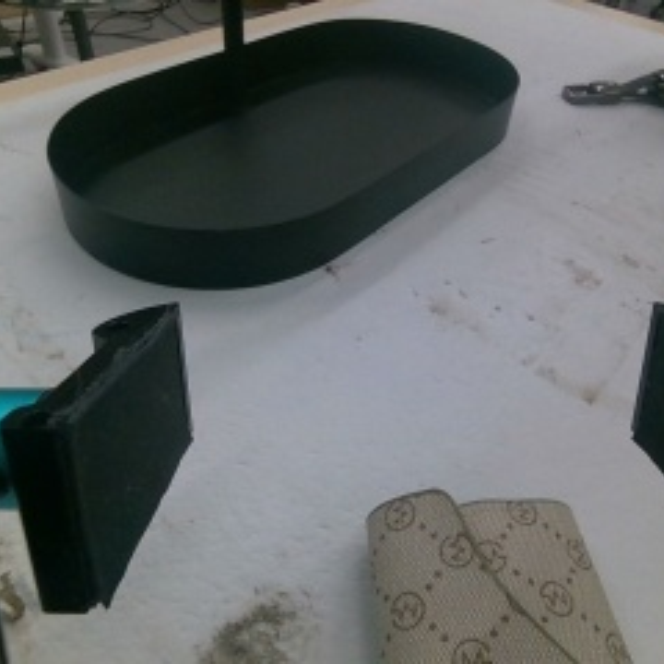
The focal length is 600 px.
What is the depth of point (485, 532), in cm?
15.7
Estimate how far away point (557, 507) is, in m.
0.169
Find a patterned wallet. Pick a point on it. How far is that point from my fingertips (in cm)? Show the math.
Where the fingertips would meet: at (411, 372), depth: about 11.4 cm
Patterned wallet: at (491, 582), depth: about 14.1 cm
Ahead = object depth - fingertip depth = 14.1 - 11.4 = 2.7 cm
Right of the fingertips: about 2.1 cm
Down from the fingertips: about 5.2 cm
Distance = sqrt(ahead^2 + right^2 + down^2) = sqrt(2.7^2 + 2.1^2 + 5.2^2) = 6.2 cm
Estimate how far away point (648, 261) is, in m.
0.297
